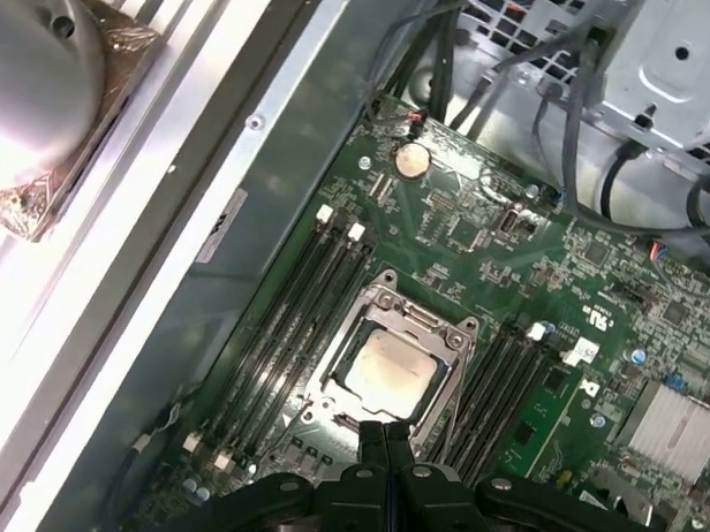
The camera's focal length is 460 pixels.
<question>Which is nearest the camera out of the motherboard at (x=474, y=215) and the case wall at (x=256, y=205)? Tell me briefly.</question>
<answer>The case wall is closer to the camera.</answer>
<question>How far away from the viewer does the spot at (x=347, y=294) sit in centimetres? Tell me briefly.</question>
<answer>Maybe 26.8 centimeters.</answer>
<question>What's farther from the viewpoint: the cpu cover at (x=422, y=321) or the spot at (x=348, y=518)? Tell me briefly.</question>
<answer>the cpu cover at (x=422, y=321)</answer>
<question>what depth is the square silver cpu at (x=387, y=369) at
Report lengths in centimetres. Tell me briefly.</question>
<answer>Roughly 26.0 centimeters from the viewpoint.</answer>
<question>I want the one farther from the camera, the spot at (x=410, y=340) or the spot at (x=193, y=247). Tell me briefly.</question>
<answer>I'd go with the spot at (x=410, y=340).</answer>
<question>Please report the distance between the lens and the spot at (x=43, y=261). Report lengths in centimetres. Tell me briefly.</question>
<answer>About 29.7 centimeters from the camera.</answer>
<question>Report the point-to-point distance between the square silver cpu at (x=387, y=369) and the cpu cover at (x=422, y=321). Report lengths in centimetres. Tell me briefly.</question>
<answer>roughly 3.3 centimeters</answer>
<question>Looking at this photo, what's the depth of the spot at (x=415, y=103) in centimetres? Tell me briefly.</question>
<answer>About 29.1 centimeters.</answer>
